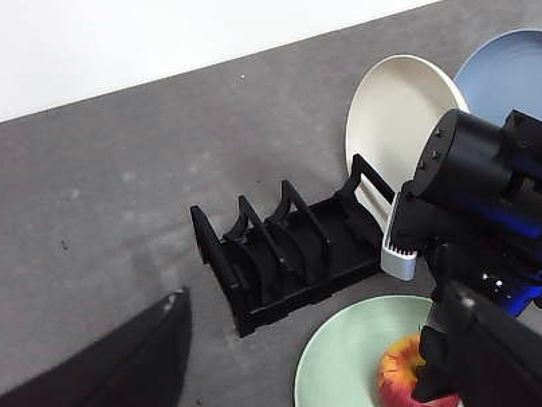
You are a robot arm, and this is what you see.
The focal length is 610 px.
[INFO] the spot at pixel 145,74 depth (from camera): 942 mm
[INFO] camera-to-spot at pixel 306,327 distance: 615 mm
[INFO] the spot at pixel 365,175 depth from viewpoint: 666 mm
[INFO] deeper of the spot at pixel 429,357 and the spot at pixel 19,366: the spot at pixel 19,366
